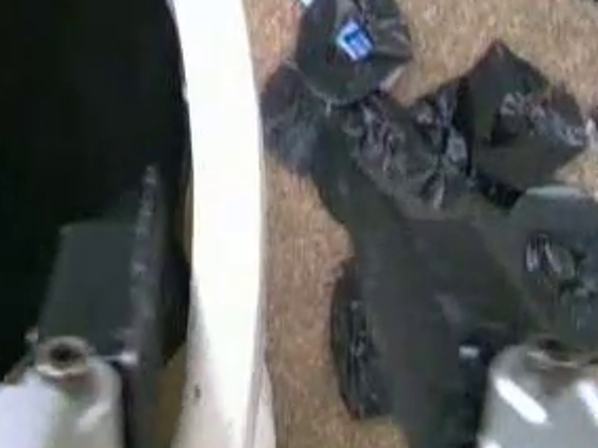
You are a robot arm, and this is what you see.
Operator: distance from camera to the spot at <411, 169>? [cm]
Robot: Close to 38.1 cm.
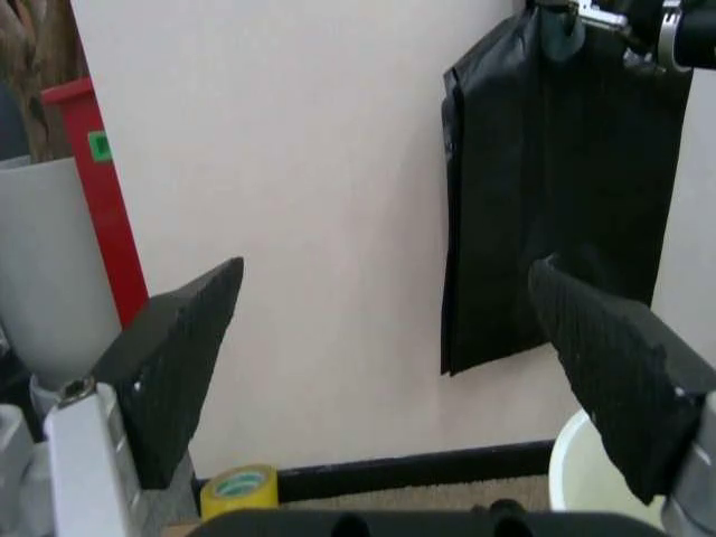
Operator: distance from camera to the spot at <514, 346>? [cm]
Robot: Close to 52.9 cm.
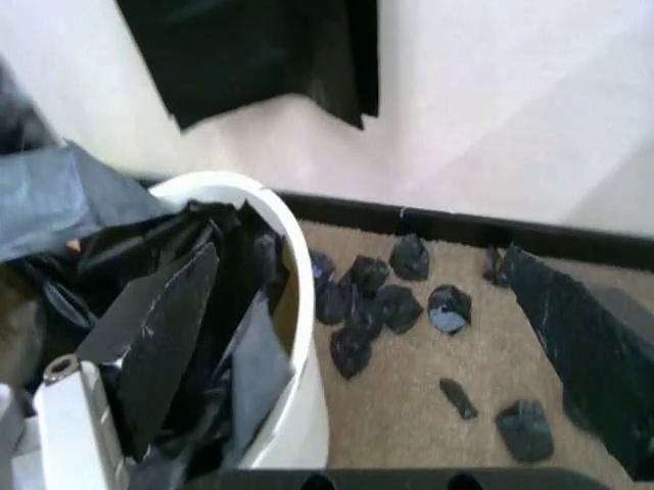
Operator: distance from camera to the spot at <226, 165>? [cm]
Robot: Close to 63.6 cm.
